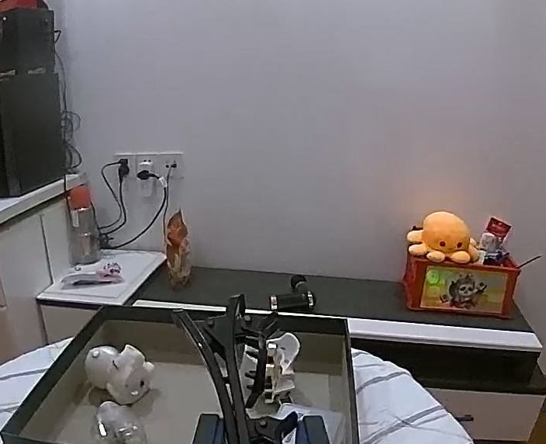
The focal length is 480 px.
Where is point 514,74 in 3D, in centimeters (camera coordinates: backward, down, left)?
(-132.8, -49.6, -75.1)

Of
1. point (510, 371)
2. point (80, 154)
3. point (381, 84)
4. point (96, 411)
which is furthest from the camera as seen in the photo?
point (80, 154)

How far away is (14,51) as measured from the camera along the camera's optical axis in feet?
4.03

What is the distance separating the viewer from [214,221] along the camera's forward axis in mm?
1585

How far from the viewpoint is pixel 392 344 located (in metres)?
1.20

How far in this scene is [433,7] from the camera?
4.310ft

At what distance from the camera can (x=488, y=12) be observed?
1289mm

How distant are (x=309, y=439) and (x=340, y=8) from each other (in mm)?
1457

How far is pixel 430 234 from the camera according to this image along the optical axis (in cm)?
130.9

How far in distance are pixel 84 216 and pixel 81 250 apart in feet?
0.39

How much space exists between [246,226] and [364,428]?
1192mm

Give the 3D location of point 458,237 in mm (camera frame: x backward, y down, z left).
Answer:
(-1279, 28, -521)

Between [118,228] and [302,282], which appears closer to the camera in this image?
[302,282]

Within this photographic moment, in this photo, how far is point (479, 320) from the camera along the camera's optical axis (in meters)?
1.29

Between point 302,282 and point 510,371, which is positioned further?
point 302,282

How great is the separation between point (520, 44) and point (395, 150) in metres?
0.55

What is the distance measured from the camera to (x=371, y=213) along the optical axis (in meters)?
1.51

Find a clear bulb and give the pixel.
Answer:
(123, 428)
